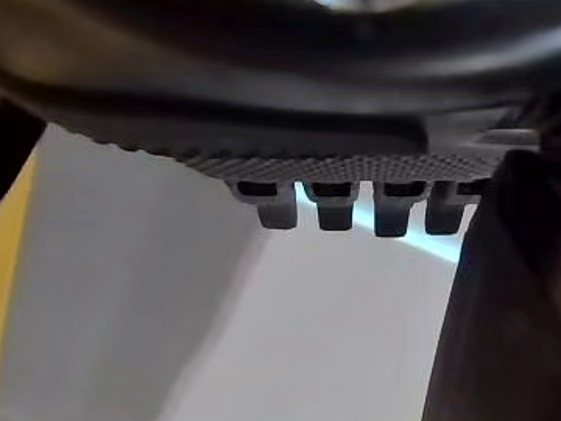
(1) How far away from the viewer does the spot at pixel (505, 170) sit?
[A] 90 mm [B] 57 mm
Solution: B
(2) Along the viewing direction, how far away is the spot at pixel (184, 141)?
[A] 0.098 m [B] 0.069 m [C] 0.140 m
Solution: B
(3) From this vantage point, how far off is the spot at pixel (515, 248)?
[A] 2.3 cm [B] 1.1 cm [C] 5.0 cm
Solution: C
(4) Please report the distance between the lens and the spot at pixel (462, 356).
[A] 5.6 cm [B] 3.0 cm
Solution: A
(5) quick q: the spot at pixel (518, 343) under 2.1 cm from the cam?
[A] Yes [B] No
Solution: B
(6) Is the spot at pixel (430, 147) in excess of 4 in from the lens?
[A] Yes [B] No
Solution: B
